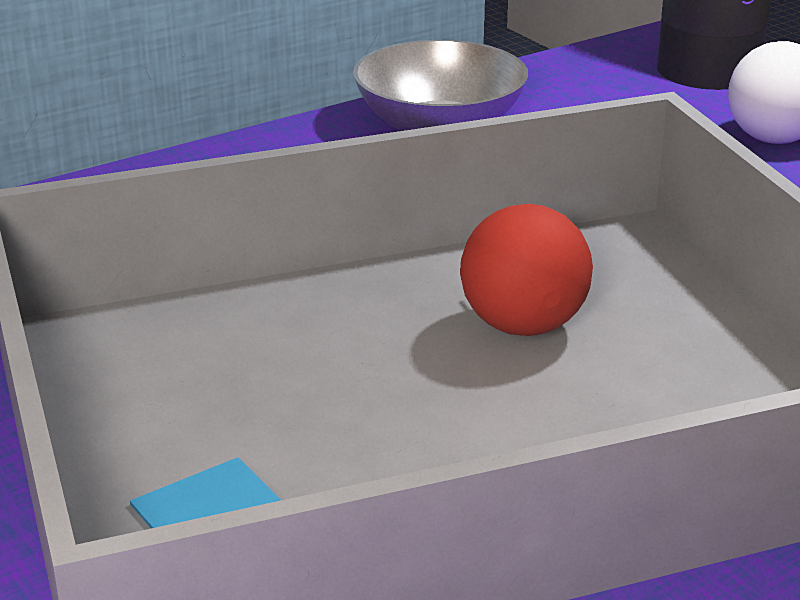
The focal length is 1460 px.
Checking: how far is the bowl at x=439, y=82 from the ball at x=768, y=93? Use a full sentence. As the crow flies, the bowl at x=439, y=82 to the ball at x=768, y=93 is 23.0 centimetres.
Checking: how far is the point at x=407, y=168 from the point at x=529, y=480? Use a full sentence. As the crow flies, the point at x=407, y=168 to the point at x=529, y=480 is 29.6 centimetres.
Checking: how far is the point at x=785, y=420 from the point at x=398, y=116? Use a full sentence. As the crow flies, the point at x=785, y=420 to the point at x=398, y=116 is 42.8 centimetres.
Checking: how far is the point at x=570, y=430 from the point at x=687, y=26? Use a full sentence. As the crow flies, the point at x=570, y=430 to the point at x=687, y=26 is 44.8 centimetres.
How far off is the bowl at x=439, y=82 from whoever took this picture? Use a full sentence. The bowl at x=439, y=82 appears at a camera distance of 102.6 centimetres.
